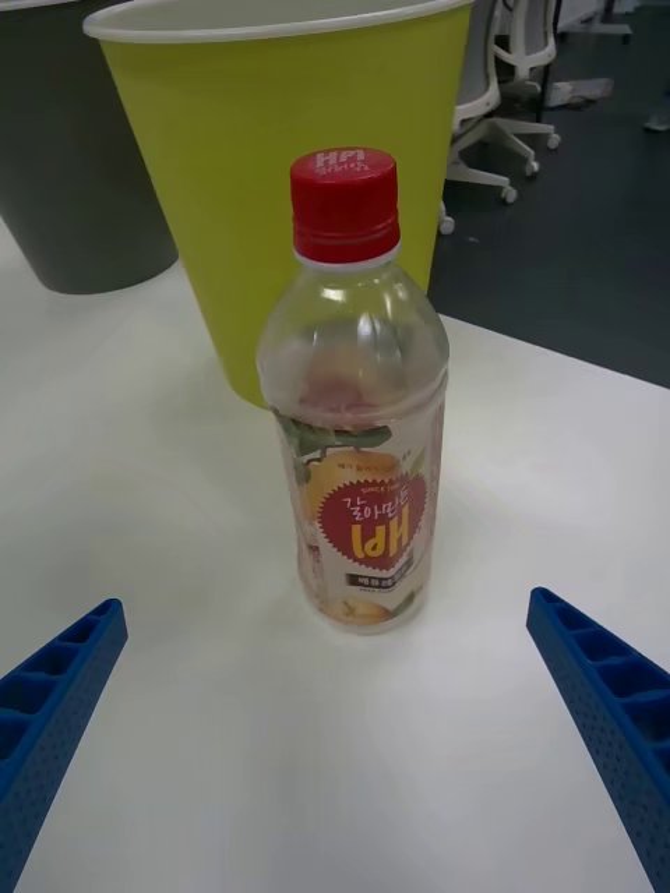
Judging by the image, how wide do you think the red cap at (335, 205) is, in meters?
0.029 m
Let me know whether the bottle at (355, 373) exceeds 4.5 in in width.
nope
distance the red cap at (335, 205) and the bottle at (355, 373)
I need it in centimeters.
4.8 cm
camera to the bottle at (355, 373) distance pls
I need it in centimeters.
16.9 cm
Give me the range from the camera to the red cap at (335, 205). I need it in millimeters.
146 mm
